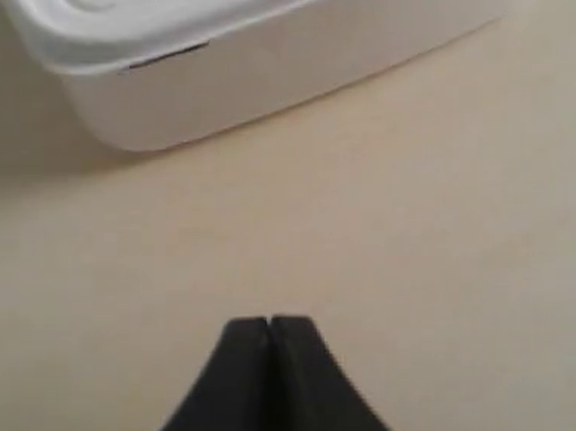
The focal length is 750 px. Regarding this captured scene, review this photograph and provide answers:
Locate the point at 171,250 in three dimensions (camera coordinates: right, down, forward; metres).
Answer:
(-0.036, 0.011, 0.231)

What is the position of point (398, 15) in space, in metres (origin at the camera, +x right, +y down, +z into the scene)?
(0.036, -0.064, 0.240)

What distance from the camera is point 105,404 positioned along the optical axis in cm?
21.1

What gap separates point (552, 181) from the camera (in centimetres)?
24.1

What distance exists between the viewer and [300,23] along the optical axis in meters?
0.219

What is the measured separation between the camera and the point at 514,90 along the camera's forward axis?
10.10 inches

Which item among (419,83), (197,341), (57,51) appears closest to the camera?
(57,51)

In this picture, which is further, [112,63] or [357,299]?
[357,299]

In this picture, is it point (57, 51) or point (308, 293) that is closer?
point (57, 51)

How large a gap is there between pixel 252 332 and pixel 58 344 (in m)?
0.127

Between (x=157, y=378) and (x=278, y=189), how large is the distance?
0.226ft

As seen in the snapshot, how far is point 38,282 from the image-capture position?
22.7 centimetres

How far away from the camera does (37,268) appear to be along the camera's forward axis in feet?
0.751

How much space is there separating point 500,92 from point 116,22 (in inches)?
5.30

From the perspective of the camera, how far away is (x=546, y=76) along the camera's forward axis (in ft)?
0.850

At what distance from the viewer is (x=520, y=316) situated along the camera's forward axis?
222 millimetres

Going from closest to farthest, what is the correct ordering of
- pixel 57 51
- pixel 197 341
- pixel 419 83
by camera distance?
pixel 57 51 < pixel 197 341 < pixel 419 83

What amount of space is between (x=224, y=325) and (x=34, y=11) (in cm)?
10.1

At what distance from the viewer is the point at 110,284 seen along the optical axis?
22.7 centimetres

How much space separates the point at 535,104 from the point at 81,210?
0.505ft

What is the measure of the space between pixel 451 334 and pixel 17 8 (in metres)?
0.149

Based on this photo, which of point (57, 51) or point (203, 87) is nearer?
point (57, 51)

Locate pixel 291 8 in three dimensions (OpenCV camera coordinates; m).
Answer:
(0.001, -0.056, 0.199)
